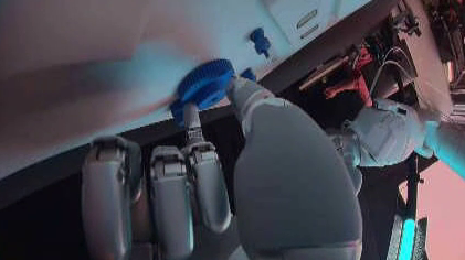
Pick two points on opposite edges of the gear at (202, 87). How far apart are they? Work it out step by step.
Physical size ≈ 7.8 cm
Opposite edges: (170, 109), (233, 67)
Size in pixels = √((233 − 170)² + (109 − 67)²) = 76 px
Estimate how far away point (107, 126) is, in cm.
11.1
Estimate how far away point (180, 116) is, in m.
0.160
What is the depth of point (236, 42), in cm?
11.9
